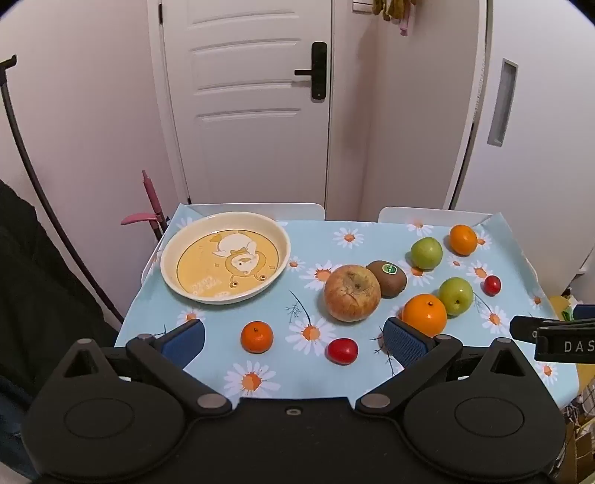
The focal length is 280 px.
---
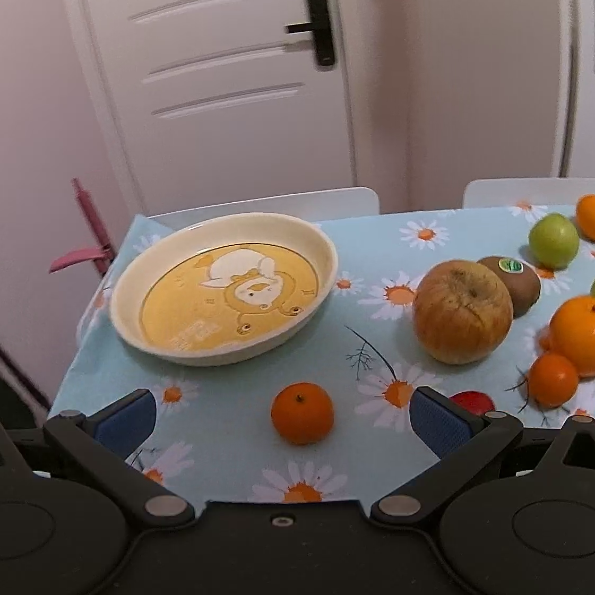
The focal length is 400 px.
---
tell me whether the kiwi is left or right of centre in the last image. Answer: right
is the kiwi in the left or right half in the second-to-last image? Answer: right
